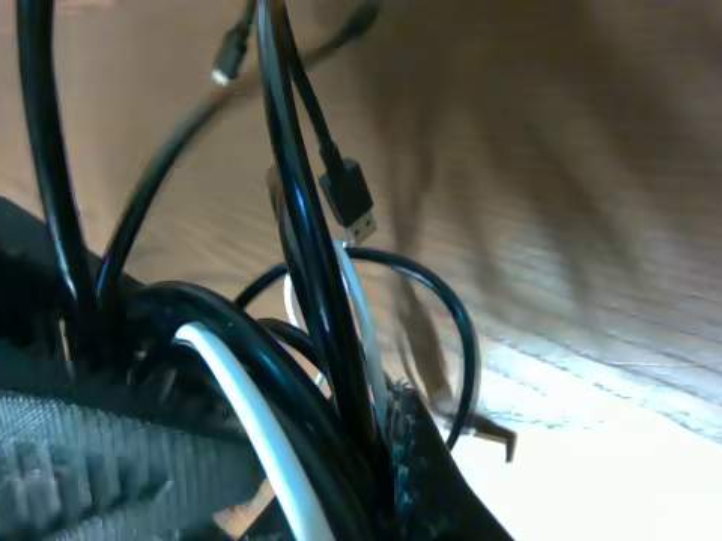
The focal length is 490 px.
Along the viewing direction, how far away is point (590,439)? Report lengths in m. 0.165 m
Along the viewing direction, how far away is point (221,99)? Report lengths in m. 0.303 m
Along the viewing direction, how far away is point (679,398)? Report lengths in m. 0.148 m
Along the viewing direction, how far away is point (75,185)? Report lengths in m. 0.486 m
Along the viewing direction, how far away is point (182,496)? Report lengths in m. 0.079 m
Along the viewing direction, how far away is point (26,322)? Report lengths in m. 0.094 m
